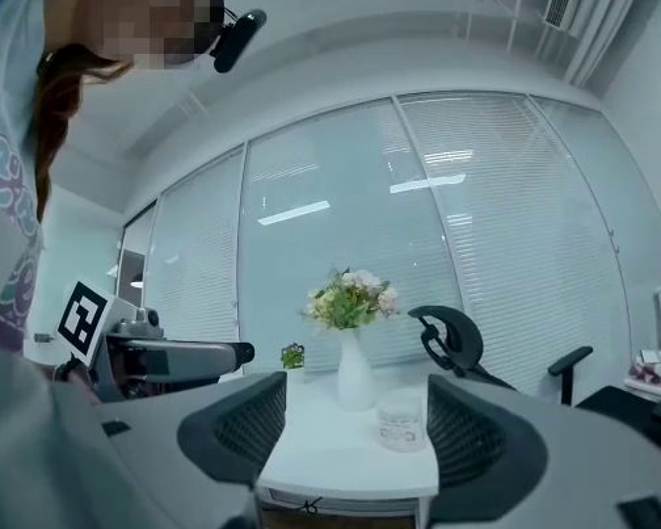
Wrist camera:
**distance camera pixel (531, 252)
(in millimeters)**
641 mm

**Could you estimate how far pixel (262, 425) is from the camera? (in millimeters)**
64 mm

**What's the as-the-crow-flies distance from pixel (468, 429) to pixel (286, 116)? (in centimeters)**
177.2 cm

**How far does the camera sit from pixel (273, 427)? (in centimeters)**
7.0 cm

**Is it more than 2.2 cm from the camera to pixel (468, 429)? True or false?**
true

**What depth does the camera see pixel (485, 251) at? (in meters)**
0.714 m

